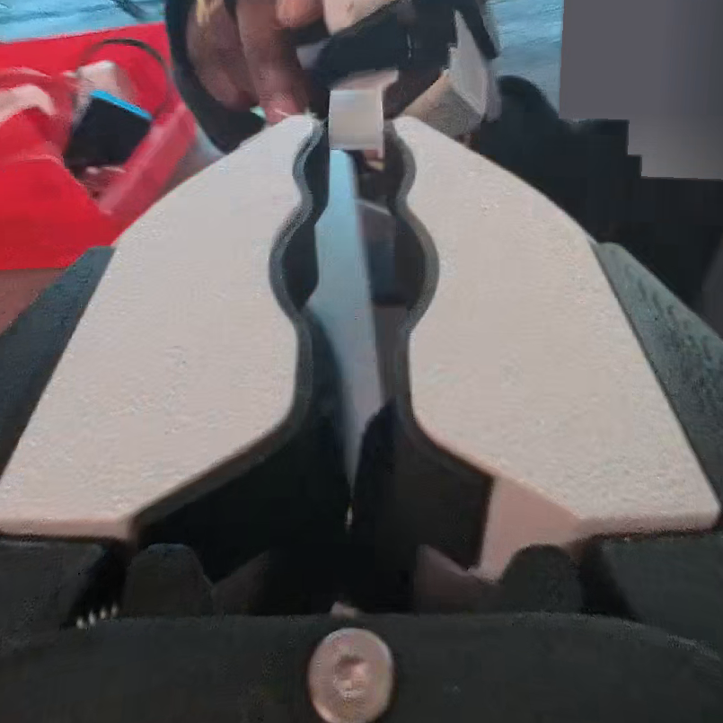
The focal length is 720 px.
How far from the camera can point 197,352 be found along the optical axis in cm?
8.1

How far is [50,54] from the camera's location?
0.60m

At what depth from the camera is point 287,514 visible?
0.08 m

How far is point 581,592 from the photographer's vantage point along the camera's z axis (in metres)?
0.07

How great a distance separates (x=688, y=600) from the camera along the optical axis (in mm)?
64

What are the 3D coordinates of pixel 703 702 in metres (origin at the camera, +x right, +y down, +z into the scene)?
(0.023, 0.021, 0.056)

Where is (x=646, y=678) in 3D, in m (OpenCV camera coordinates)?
(0.019, 0.020, 0.056)

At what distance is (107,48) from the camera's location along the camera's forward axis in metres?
0.59

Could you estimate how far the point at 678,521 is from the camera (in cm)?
6.9

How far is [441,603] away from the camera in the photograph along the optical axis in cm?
31.6

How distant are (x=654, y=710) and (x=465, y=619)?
1.3 centimetres

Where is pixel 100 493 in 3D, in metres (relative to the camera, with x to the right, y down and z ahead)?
(-0.024, 0.011, 0.070)

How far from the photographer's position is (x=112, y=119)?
1.730ft
